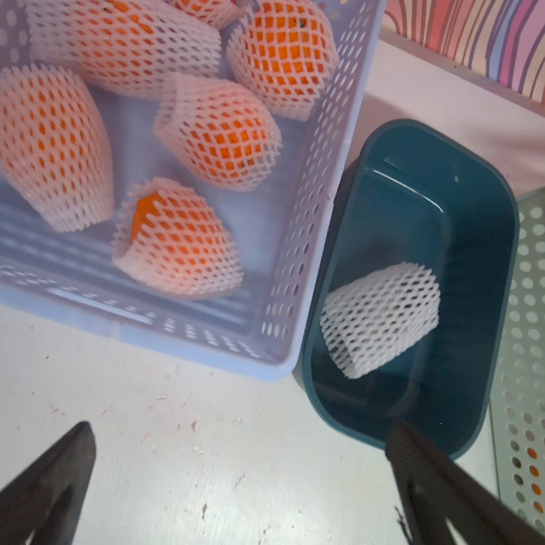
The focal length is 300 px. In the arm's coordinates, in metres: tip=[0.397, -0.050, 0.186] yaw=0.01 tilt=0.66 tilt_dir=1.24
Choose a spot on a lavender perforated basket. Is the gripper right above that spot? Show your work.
Lavender perforated basket: pixel (87, 326)
Spot straight below the gripper: (190, 362)
Error right in the picture ≈ -0.065 m
Error up in the picture ≈ 0.031 m
Picture right, in the arm's axes = (cos(yaw), sin(yaw)) = (cos(0.01), sin(0.01)) = (1.000, 0.010)
Picture up, in the arm's axes = (-sin(yaw), cos(yaw)) = (-0.010, 1.000)
Move = error right · picture right + error up · picture up = -0.065 · (1.000, 0.010) + 0.031 · (-0.010, 1.000) = (-0.065, 0.030) m
Target = tip + move = (0.397, -0.050) + (-0.065, 0.030) = (0.332, -0.020) m
Length of the move = √((-0.065)² + 0.030²) = 0.072 m
Lined up (within 0.02 m)? 0.072 ≥ 0.02, so no
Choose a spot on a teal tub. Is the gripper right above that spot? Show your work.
Teal tub: pixel (502, 265)
Spot straight below the gripper: (190, 362)
Error right in the picture ≈ 0.265 m
Error up in the picture ≈ 0.076 m
Picture right, in the arm's axes = (cos(yaw), sin(yaw)) = (cos(0.01), sin(0.01)) = (1.000, 0.010)
Picture up, in the arm's axes = (-sin(yaw), cos(yaw)) = (-0.010, 1.000)
Move = error right · picture right + error up · picture up = 0.265 · (1.000, 0.010) + 0.076 · (-0.010, 1.000) = (0.264, 0.079) m
Target = tip + move = (0.397, -0.050) + (0.264, 0.079) = (0.661, 0.029) m
Length of the move = √(0.264² + 0.079²) = 0.276 m
Lined up (within 0.02 m)? 0.276 ≥ 0.02, so no
